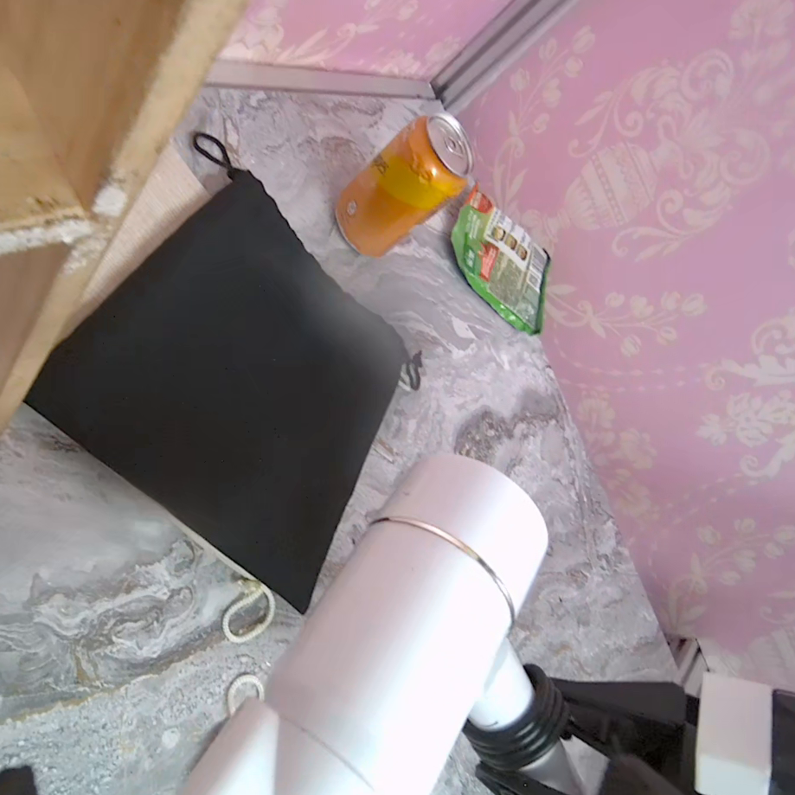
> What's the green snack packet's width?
13.6 centimeters
